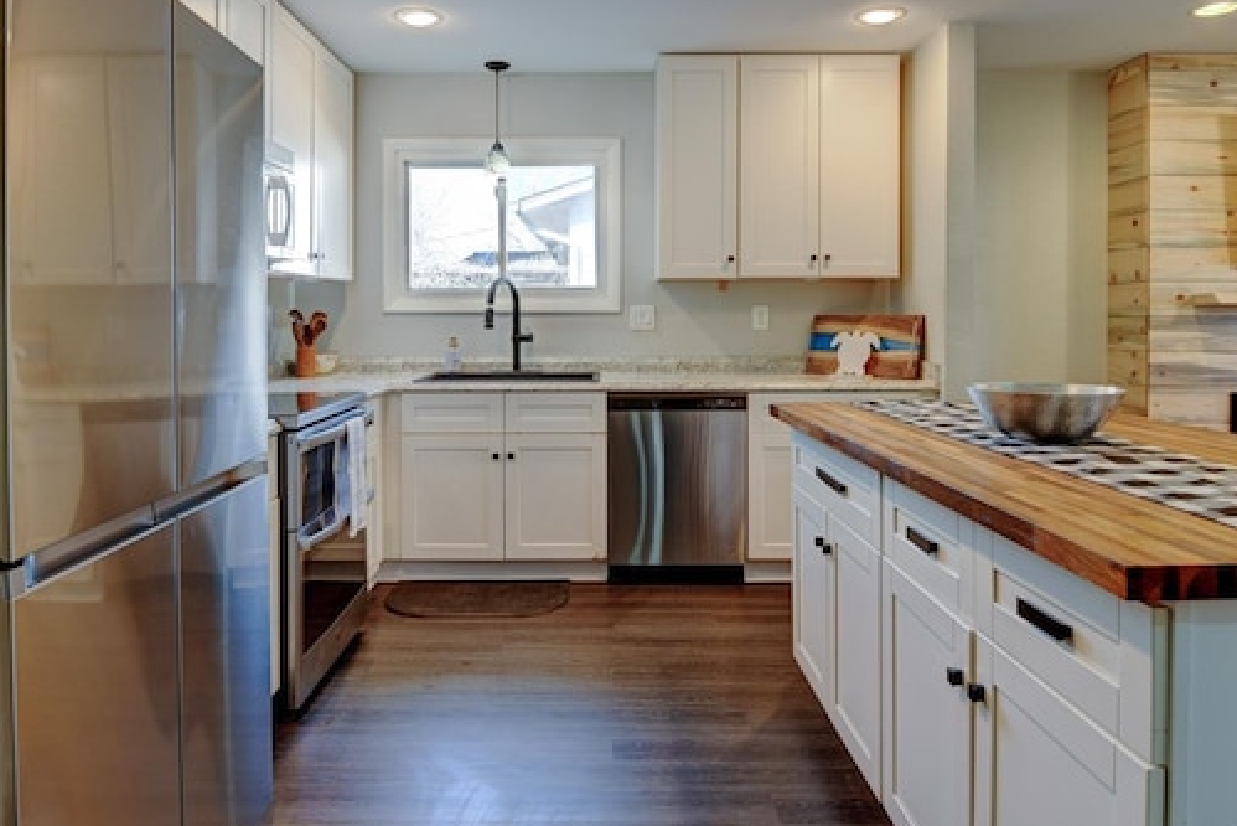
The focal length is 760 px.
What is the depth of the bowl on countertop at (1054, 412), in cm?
162.7
